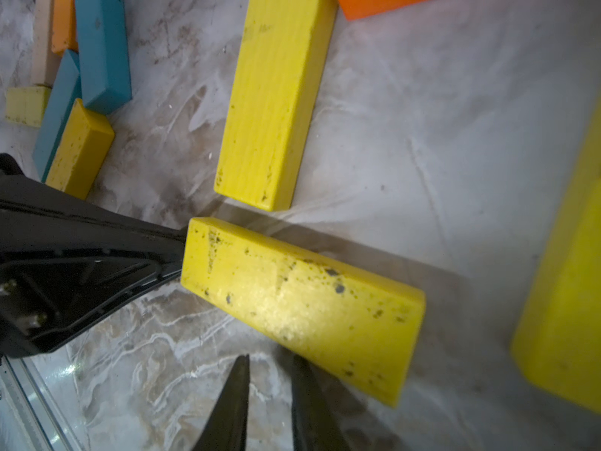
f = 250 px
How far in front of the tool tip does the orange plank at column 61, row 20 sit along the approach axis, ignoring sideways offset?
5.7 in ahead.

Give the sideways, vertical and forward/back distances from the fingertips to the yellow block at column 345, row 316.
Head 0.8 in to the right, 1.3 in up and 0.3 in back.

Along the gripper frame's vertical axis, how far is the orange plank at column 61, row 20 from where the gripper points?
Offset is 5.0 in up.

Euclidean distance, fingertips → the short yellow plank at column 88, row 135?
The gap is 6.4 in.

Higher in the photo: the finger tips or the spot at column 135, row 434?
The finger tips are higher in the photo.

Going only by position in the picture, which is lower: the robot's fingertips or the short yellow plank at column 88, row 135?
In the picture, the robot's fingertips appear lower than the short yellow plank at column 88, row 135.

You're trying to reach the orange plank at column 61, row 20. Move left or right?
Left, that's it.

